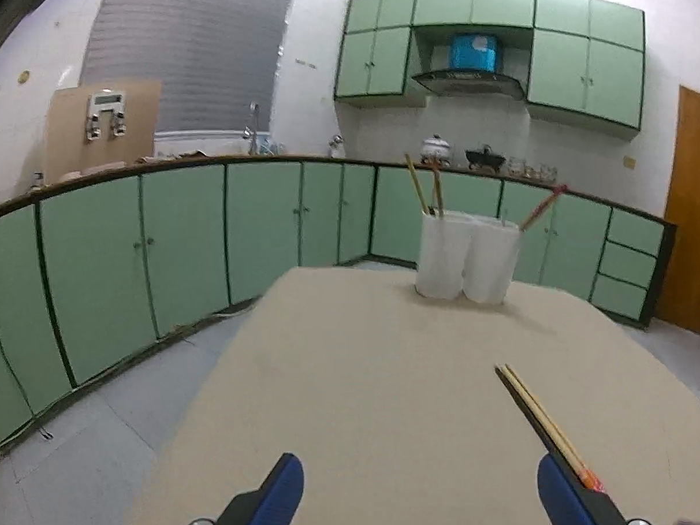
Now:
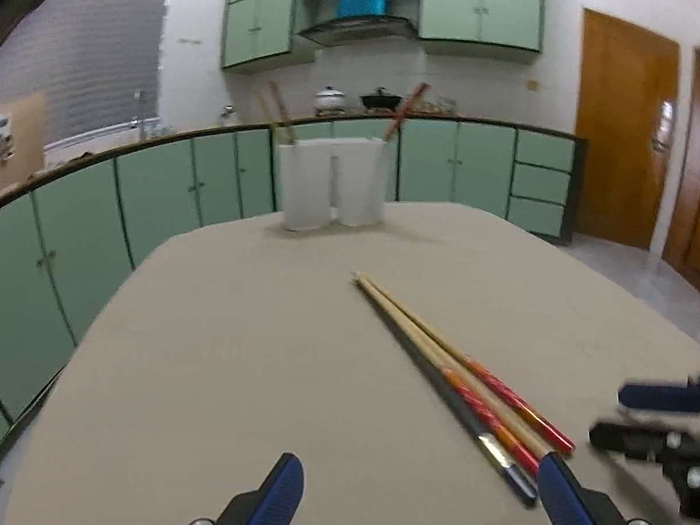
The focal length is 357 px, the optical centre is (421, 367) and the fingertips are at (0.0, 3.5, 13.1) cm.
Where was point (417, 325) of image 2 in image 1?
[552, 425]
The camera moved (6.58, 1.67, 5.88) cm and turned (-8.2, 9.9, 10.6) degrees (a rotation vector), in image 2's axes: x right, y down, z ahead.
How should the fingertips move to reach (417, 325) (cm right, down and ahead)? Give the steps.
Match in image 1: (552, 425)
Lens distortion: too large to triangulate
Estimated depth ≈ 25.4 cm
Right of the camera = (x − centre x) × depth ÷ focal length = (417 − 421) × 25.4 ÷ 357 = -0.3 cm
Down from the camera = (y − centre y) × depth ÷ focal length = (325 − 367) × 25.4 ÷ 357 = -3.0 cm
From the fingertips = (right, down, depth) − fingertips = (-0.3, -3.0, 25.4) − (0.0, 3.5, 13.1) = (-0.3, -6.5, 12.3) cm
Would the fingertips close on that exact spot? no
